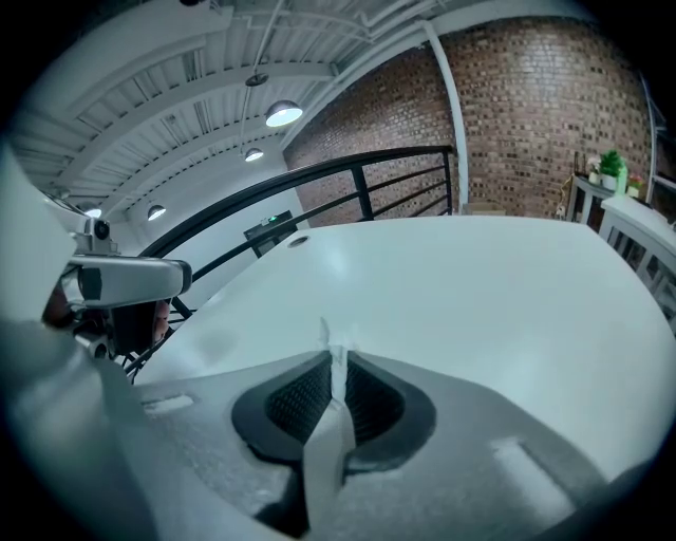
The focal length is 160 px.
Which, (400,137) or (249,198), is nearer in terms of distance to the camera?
(249,198)

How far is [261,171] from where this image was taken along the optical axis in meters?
3.745

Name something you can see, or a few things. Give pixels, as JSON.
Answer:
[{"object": "red brick wall", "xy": [550, 106]}]

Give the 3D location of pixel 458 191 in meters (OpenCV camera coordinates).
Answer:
(1.463, -0.958, 1.572)

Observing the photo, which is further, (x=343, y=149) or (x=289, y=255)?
(x=343, y=149)

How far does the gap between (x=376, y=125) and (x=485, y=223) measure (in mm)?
2615

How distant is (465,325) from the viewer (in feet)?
0.390

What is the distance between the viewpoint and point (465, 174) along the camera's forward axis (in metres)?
1.364

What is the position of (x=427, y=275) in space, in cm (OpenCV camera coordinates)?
(11.1, 0.6, 18.7)

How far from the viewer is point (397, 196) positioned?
227.4cm

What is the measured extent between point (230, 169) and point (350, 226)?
4.747 meters

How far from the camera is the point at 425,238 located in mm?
251

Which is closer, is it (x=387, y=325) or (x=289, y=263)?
(x=387, y=325)

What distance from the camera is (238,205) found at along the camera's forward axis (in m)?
0.581

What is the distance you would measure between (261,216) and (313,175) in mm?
4023

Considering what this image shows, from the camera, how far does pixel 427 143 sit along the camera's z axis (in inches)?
60.28

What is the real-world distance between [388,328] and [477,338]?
0.082 meters

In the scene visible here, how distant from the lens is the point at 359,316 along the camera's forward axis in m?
0.168
